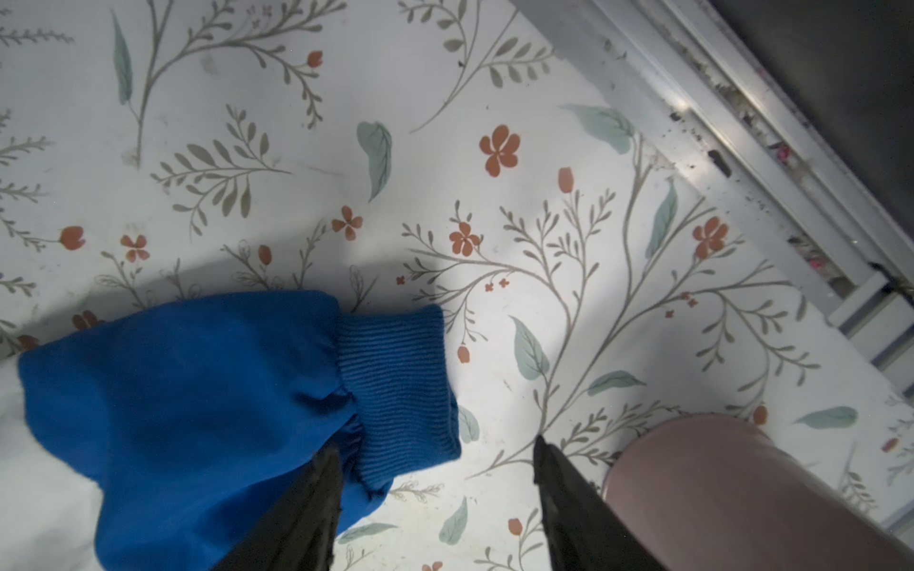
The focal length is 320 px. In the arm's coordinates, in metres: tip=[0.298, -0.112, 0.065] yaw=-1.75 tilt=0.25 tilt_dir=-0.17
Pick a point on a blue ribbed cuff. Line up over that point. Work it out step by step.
Blue ribbed cuff: at (396, 386)
Where the gripper would land: (447, 406)
Gap right in the image ≈ -0.019 m
Gap up in the image ≈ 0.007 m
Image right, in the arm's axes = (cos(yaw), sin(yaw)) = (cos(-1.75), sin(-1.75)) = (-0.178, -0.984)
Image up, in the arm's axes = (-sin(yaw), cos(yaw)) = (0.984, -0.178)
Move = gap right · image right + gap up · image up = -0.019 · (-0.178, -0.984) + 0.007 · (0.984, -0.178) = (0.010, 0.017) m
Target = tip + move = (0.298, -0.112) + (0.010, 0.017) = (0.308, -0.095) m
Distance to move = √(0.010² + 0.017²) = 0.01972 m
Lined up before the move (within 0.02 m)? 0.01972 < 0.02, so yes
